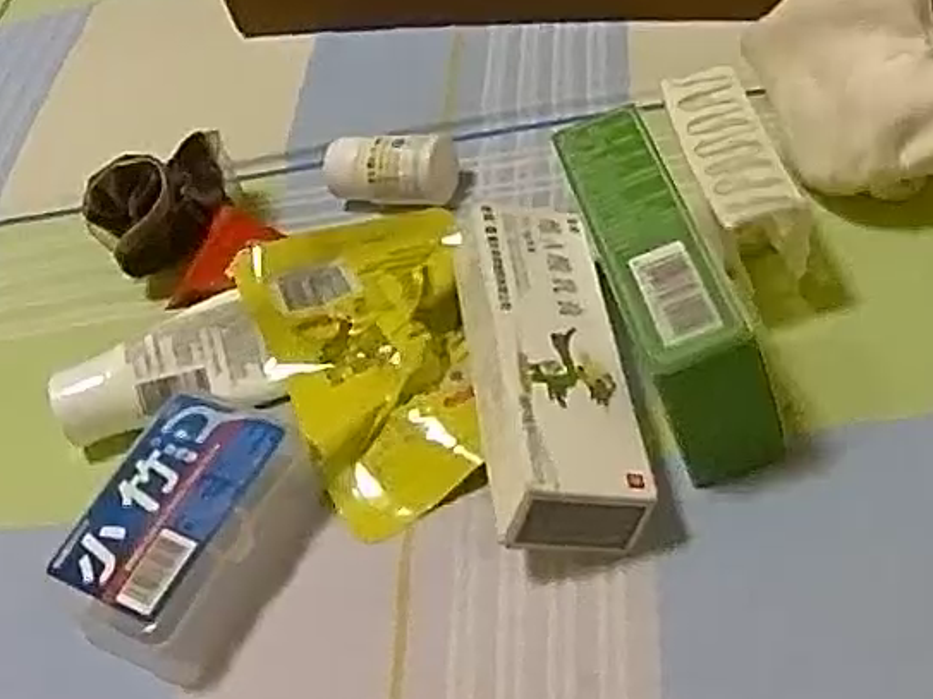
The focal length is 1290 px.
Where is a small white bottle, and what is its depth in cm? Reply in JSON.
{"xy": [387, 167], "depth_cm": 46.9}
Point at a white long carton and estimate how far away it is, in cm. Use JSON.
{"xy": [564, 382], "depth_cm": 37.5}
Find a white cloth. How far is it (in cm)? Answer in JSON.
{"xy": [890, 90], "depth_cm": 41.1}
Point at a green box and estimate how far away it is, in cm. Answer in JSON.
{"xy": [676, 296], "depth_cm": 35.7}
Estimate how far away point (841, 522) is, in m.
0.37
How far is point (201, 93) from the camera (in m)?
0.55
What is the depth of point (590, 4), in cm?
53.2
